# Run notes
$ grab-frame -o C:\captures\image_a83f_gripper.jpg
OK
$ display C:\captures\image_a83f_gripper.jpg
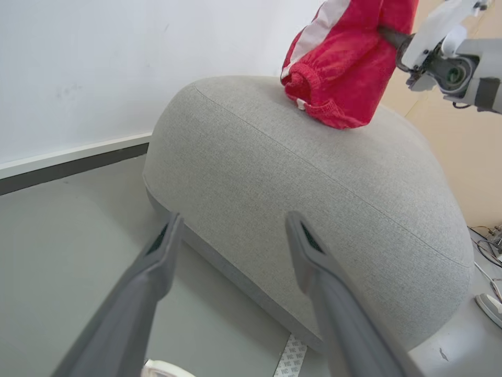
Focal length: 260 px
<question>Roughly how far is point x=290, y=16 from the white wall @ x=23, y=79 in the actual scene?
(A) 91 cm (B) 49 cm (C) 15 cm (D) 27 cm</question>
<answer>A</answer>
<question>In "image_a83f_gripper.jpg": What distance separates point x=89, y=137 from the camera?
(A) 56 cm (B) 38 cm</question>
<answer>A</answer>
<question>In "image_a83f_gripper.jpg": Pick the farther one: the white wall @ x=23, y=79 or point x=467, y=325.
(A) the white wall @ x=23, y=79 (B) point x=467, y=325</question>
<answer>B</answer>
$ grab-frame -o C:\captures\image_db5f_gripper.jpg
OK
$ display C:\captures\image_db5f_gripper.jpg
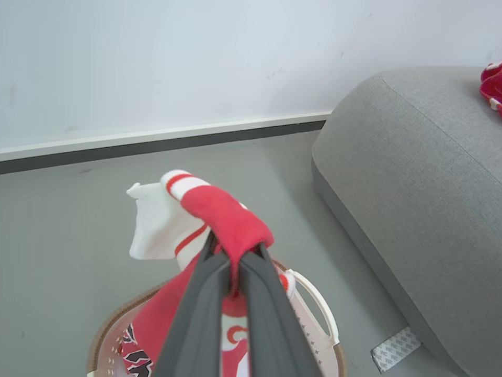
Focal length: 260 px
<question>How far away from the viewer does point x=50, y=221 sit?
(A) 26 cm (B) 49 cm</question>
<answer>B</answer>
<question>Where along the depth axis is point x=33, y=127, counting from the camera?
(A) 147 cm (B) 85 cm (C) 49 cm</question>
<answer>C</answer>
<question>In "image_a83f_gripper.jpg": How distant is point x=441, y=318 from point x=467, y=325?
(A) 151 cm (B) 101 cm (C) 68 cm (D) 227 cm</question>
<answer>C</answer>
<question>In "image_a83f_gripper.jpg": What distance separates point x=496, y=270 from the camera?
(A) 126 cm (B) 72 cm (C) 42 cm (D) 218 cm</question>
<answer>A</answer>
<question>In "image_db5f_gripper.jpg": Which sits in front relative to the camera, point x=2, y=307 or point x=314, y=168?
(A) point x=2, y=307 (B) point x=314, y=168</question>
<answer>A</answer>
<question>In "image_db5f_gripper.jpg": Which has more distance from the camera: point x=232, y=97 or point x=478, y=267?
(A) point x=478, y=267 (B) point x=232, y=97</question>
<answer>B</answer>
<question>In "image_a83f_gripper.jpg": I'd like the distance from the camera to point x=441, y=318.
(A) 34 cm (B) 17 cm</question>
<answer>A</answer>
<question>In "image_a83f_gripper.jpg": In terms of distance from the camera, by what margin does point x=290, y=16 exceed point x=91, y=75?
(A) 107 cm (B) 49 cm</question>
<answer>B</answer>
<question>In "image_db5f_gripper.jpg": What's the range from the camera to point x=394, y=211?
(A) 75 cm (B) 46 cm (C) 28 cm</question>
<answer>B</answer>
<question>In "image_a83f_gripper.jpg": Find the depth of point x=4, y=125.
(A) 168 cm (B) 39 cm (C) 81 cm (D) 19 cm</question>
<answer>B</answer>
